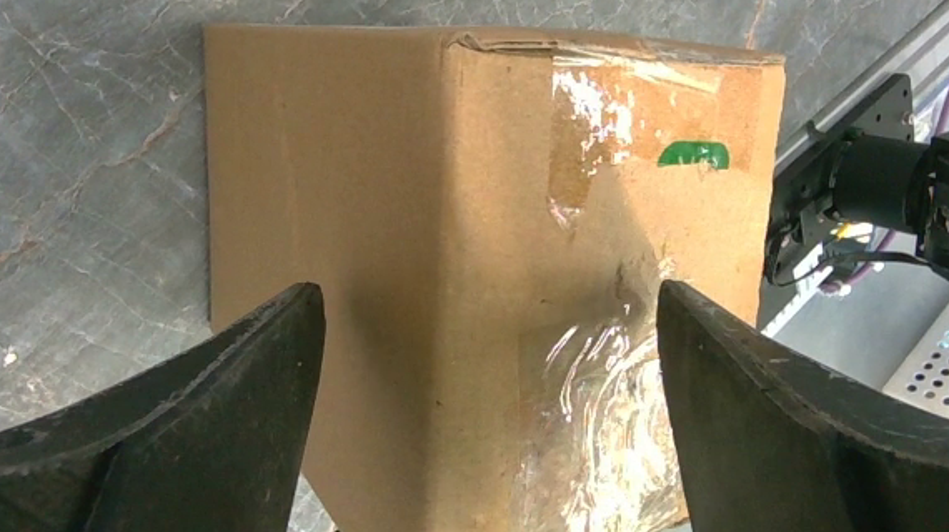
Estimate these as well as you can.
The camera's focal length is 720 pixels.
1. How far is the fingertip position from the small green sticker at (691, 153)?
about 0.052 metres
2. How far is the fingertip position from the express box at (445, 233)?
about 0.030 metres
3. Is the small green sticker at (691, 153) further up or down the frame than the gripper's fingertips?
up
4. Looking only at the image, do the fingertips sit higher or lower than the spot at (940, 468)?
higher
